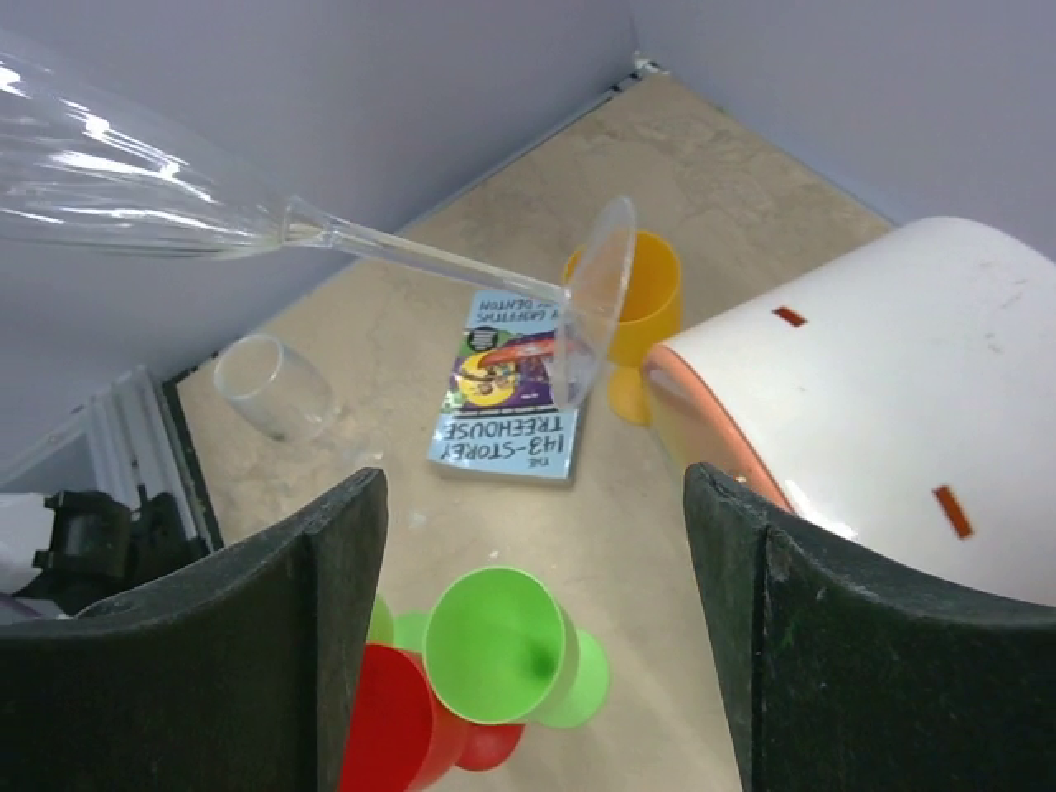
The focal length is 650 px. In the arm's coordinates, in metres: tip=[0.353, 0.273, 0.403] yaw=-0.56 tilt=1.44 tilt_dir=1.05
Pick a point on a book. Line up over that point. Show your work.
Book: pixel (500, 424)
Going straight down, the gripper lands at: (675, 689)
Error right in the image: about -0.133 m
Error up in the image: about 0.225 m
Image right, in the arm's axes = (cos(yaw), sin(yaw)) = (cos(-0.56), sin(-0.56)) = (0.847, -0.531)
Image up, in the arm's axes = (-sin(yaw), cos(yaw)) = (0.531, 0.847)
Move = error right * image right + error up * image up = -0.133 * (0.847, -0.531) + 0.225 * (0.531, 0.847) = (0.007, 0.261) m
New position = tip + move = (0.353, 0.273) + (0.007, 0.261) = (0.360, 0.534) m
Distance to move = sqrt(0.007^2 + 0.261^2) = 0.261 m
Lined up to begin with (within 0.02 m)? 0.261 >= 0.02, so no
